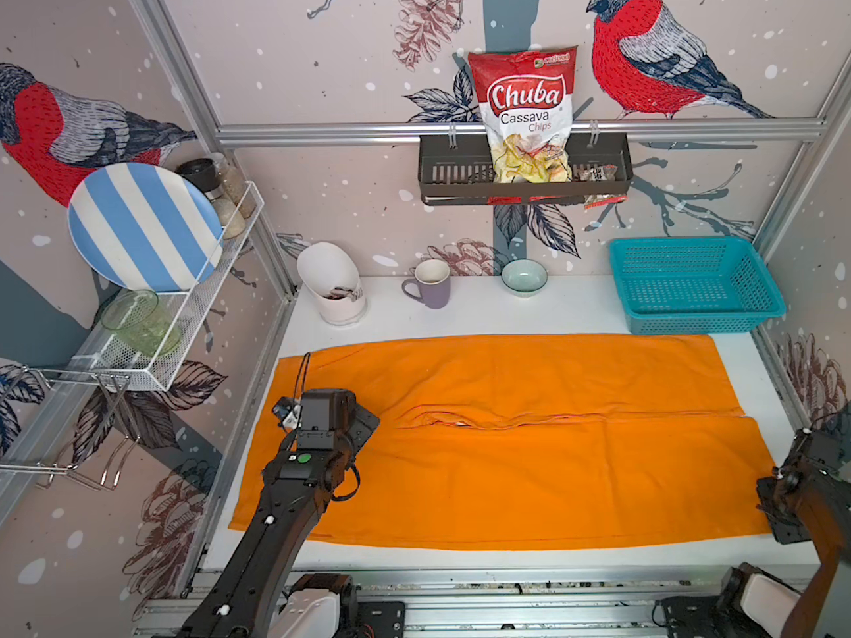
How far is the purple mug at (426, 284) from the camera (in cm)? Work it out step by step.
Endpoints: (401, 284), (451, 284)
Real span: about 11.9 cm
Span in pixels = 451 - 401 = 50 px
Focal length: about 480 px
Depth = focal length * real span / span in pixels = 480 * 11.9 / 50 = 114.2 cm
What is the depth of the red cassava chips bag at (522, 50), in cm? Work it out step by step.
Endpoints: (467, 53), (576, 47)
Real span: about 18.3 cm
Span in pixels = sqrt((576 - 467)^2 + (53 - 47)^2) = 109 px
Depth = focal length * real span / span in pixels = 480 * 18.3 / 109 = 80.6 cm
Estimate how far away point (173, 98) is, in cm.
86.1
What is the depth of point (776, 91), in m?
0.915
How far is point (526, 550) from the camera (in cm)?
82.2
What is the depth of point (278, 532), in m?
0.502
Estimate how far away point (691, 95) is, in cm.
93.2
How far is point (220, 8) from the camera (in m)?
0.797
